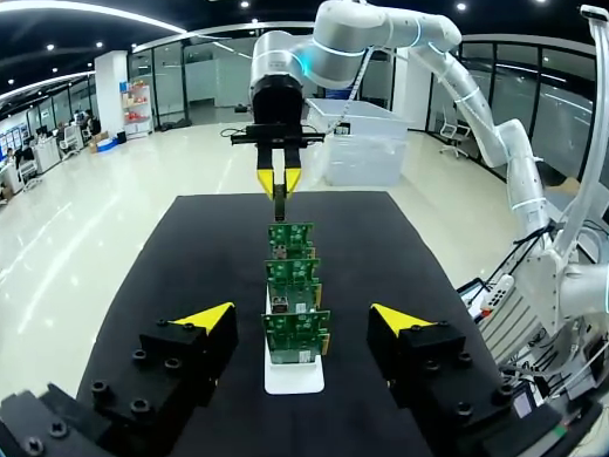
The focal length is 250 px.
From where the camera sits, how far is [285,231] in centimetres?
35.1

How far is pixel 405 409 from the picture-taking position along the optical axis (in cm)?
24.8

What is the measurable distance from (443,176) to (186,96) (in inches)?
214.66

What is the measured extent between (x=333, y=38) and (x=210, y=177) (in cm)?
270.0

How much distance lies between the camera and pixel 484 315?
58.1 cm

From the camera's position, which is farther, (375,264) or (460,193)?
(460,193)

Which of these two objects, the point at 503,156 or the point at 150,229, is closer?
the point at 503,156

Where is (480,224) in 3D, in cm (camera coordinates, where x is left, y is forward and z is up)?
(-180.5, 206.3, 1.9)

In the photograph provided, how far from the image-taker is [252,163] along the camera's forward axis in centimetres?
309.6

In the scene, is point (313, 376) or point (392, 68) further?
point (392, 68)

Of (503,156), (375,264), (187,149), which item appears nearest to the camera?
(375,264)

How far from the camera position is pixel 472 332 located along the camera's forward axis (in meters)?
0.341

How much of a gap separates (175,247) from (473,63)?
550.9 cm

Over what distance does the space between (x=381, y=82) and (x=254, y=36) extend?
118.55 inches

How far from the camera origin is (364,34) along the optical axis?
1.046ft

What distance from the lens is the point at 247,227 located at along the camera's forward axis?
0.601 metres

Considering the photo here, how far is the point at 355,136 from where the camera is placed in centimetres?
227.1

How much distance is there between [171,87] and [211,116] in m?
1.297

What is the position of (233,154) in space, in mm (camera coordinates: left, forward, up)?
(1055, 3434, 1092)

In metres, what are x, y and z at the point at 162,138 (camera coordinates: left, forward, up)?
(3.065, 4.398, 1.875)

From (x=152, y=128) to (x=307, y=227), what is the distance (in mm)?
6143

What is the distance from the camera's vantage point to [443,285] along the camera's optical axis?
44.4 cm

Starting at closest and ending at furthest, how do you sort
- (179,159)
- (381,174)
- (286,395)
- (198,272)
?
1. (286,395)
2. (198,272)
3. (381,174)
4. (179,159)
